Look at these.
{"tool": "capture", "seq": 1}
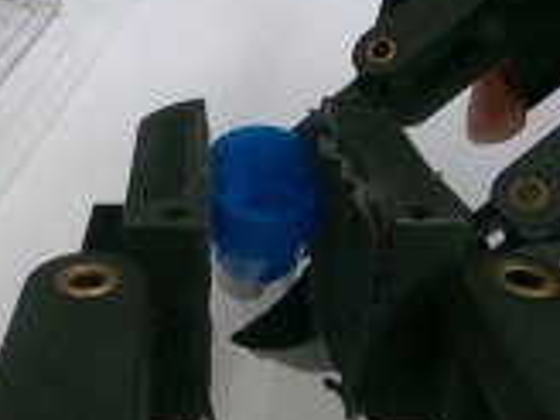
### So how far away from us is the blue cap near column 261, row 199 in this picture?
Roughly 9.8 centimeters.

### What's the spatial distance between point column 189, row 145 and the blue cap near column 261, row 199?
Roughly 1.3 centimeters.

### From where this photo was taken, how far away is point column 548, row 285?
Roughly 7.4 centimeters.

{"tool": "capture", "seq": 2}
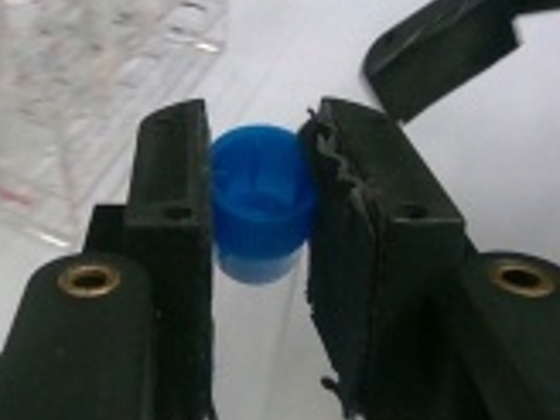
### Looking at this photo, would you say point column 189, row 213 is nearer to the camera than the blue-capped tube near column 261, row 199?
Yes.

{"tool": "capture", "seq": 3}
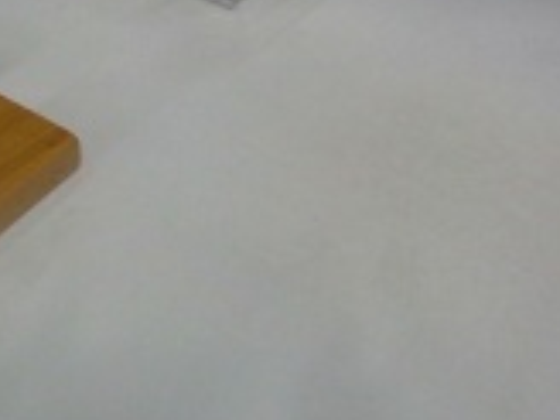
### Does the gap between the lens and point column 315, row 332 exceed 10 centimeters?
Yes.

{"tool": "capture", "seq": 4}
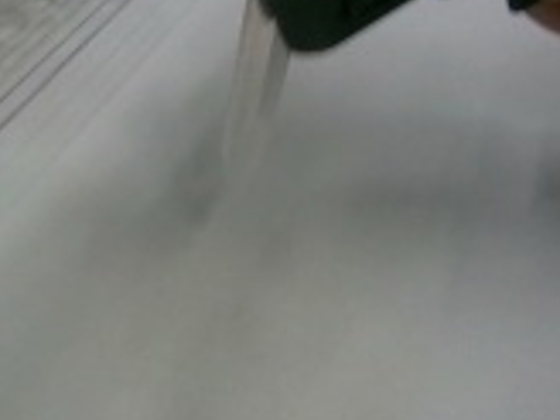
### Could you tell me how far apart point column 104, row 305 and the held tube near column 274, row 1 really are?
Roughly 13.2 centimeters.

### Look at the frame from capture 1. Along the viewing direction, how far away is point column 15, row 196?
Roughly 26.6 centimeters.

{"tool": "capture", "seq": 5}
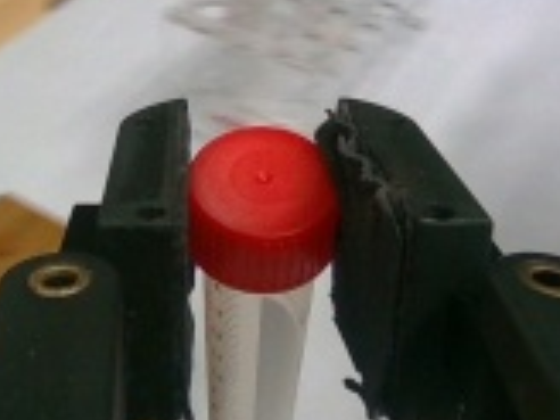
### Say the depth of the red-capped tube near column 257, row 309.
Roughly 9.7 centimeters.

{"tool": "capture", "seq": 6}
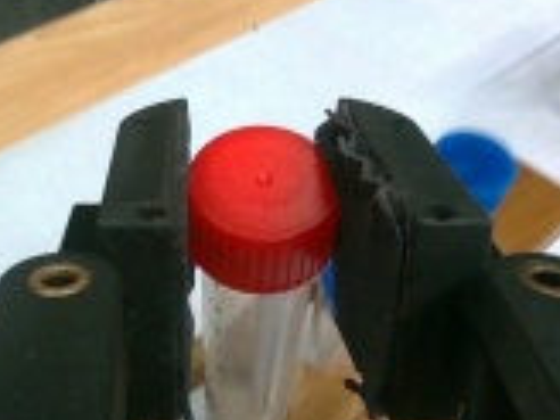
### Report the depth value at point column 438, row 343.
Roughly 8.0 centimeters.

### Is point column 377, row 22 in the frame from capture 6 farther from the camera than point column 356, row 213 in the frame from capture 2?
Yes.

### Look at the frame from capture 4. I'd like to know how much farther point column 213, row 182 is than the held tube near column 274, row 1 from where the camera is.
Roughly 12.3 centimeters.

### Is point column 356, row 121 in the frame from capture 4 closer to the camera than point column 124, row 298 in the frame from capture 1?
No.

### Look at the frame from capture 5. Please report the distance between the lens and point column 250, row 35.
Roughly 33.1 centimeters.

